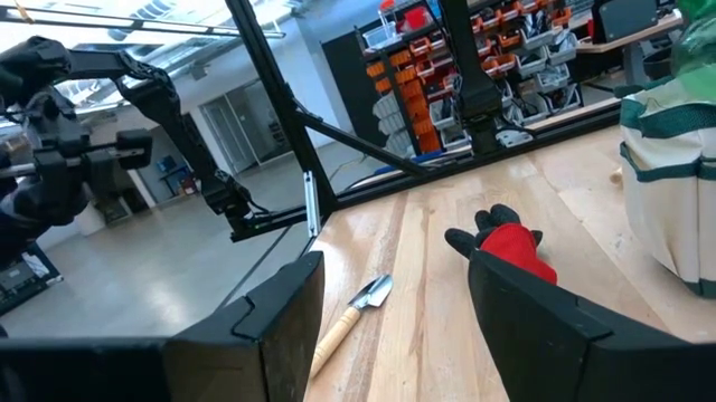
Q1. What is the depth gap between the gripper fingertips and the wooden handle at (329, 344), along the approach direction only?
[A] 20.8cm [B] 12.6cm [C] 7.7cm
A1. [A] 20.8cm

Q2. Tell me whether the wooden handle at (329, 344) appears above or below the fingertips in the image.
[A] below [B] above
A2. [A] below

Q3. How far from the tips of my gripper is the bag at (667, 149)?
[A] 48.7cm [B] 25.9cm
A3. [B] 25.9cm

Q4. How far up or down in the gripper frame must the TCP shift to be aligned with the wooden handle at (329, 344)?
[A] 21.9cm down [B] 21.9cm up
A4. [A] 21.9cm down

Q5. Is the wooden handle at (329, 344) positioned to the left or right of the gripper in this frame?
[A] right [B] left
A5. [B] left

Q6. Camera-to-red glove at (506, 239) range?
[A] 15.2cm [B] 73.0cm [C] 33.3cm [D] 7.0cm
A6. [C] 33.3cm

